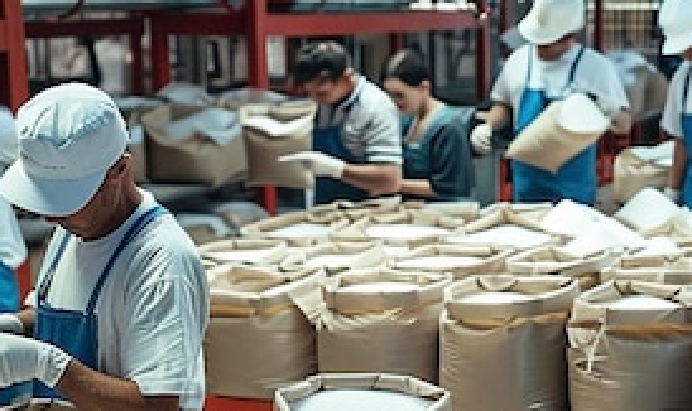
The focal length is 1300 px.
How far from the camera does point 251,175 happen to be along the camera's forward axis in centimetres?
601

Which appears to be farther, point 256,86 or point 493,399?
point 256,86

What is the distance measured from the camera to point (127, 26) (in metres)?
7.92

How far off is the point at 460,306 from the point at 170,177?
9.81 feet

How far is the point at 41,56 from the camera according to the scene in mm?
15491

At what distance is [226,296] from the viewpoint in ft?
10.4

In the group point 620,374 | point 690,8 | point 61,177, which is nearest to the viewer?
point 61,177

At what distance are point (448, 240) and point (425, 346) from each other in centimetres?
84

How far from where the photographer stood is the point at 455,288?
313 centimetres

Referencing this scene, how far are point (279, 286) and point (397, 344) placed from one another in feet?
1.24

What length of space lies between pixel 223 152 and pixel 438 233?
201 cm

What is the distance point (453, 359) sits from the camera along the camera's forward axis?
3009mm

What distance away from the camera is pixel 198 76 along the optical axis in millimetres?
10707

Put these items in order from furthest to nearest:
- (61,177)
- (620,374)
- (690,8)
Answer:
(690,8), (620,374), (61,177)

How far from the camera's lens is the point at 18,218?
5393 millimetres

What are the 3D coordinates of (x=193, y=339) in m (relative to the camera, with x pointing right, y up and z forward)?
(-0.28, -0.24, 2.37)

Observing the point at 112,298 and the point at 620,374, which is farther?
the point at 620,374

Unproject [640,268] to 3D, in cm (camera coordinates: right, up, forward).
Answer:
(76, -16, 333)

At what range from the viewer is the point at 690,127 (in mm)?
5839

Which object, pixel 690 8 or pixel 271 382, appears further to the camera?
pixel 690 8

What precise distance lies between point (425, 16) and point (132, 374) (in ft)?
19.0

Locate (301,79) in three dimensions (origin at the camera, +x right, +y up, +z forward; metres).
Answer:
(-0.18, 0.53, 5.56)

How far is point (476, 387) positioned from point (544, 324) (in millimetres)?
215
